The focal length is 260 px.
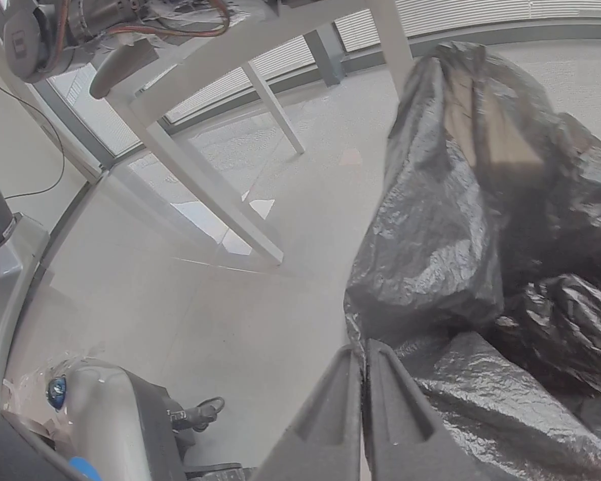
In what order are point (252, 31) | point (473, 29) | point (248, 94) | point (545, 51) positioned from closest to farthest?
point (252, 31)
point (545, 51)
point (473, 29)
point (248, 94)

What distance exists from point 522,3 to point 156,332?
152.1cm

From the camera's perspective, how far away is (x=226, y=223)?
459mm

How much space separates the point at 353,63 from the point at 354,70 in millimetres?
34

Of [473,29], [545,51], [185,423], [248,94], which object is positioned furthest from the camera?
[248,94]

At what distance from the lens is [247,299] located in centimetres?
55.3

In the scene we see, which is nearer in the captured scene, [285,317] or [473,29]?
[285,317]

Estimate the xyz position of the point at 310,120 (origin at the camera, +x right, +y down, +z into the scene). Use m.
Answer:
(0.024, -0.409, 0.847)

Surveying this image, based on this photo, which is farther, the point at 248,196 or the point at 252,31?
the point at 248,196

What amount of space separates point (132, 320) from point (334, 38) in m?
1.239

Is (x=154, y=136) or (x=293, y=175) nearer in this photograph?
(x=154, y=136)

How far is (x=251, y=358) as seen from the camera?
1.552 feet

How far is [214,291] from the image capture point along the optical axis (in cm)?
62.2

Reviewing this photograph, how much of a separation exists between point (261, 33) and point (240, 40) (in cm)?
2.2

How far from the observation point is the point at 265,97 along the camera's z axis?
2.115 ft

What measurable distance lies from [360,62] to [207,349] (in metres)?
1.075

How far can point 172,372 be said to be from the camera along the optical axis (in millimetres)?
555

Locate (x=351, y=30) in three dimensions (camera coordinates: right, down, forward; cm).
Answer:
(16.9, -83.8, 84.1)

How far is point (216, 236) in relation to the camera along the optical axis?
0.741 meters

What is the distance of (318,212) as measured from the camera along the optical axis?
1.907ft

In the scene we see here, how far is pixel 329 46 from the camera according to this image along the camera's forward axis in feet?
2.799

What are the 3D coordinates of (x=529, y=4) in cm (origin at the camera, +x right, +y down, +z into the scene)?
(73.3, -79.5, 43.8)

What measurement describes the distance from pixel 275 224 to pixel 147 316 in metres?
0.466
